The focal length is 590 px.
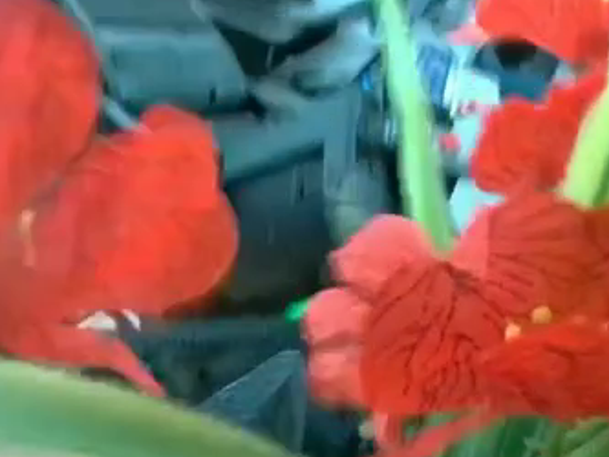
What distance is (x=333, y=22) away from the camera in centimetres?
100.4

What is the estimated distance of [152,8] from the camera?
9.87 inches

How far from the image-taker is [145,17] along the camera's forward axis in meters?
0.25

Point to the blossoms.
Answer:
(536, 311)

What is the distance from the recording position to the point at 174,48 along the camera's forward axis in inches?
9.63

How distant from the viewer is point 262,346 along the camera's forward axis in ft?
0.67

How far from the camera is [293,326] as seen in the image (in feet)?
0.65
